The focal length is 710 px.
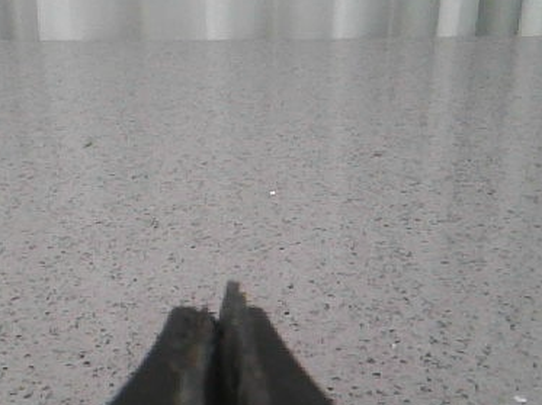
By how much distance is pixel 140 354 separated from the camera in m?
0.258

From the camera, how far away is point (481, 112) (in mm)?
514

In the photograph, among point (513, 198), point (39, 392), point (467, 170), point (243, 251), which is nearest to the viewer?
point (39, 392)

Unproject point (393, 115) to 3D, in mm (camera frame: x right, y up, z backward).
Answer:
(85, 61, -506)

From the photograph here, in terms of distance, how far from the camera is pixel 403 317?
0.908 ft

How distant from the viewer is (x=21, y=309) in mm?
273

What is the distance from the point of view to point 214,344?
0.362 ft

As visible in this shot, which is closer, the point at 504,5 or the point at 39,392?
the point at 39,392

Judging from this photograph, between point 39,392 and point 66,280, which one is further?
point 66,280

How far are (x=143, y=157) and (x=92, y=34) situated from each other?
0.355 m

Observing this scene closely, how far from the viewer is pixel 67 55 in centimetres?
66.8

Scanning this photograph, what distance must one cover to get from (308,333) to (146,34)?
22.11 inches

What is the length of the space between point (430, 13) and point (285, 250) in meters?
0.509

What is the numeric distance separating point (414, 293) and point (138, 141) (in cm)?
22.6

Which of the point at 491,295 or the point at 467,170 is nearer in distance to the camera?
the point at 491,295

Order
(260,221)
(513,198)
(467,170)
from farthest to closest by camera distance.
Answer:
(467,170)
(513,198)
(260,221)

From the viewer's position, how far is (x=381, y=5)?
2.454ft

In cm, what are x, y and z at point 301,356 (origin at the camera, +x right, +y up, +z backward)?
(1.1, -5.6, -26.3)

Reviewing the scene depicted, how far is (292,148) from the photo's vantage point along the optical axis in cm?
44.2

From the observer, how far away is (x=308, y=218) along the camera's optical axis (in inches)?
13.91

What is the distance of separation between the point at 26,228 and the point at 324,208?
148 mm

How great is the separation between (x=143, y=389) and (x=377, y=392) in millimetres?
161

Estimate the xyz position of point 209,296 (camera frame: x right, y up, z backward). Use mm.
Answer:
(-25, -38, -287)
